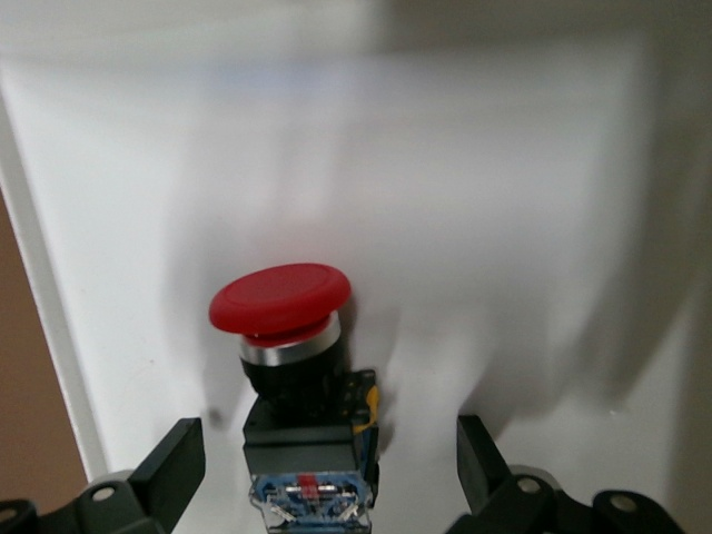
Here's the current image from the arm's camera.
Check whether pixel (x=233, y=496) lies at a greater depth than pixel (x=496, y=238). Return a boolean. -> True
Check whether pixel (x=530, y=82) lies at a greater depth than pixel (x=393, y=476). Return a boolean. -> False
What's the range from the camera to pixel (x=642, y=276)? In millimetres, please. Number only. -> 124
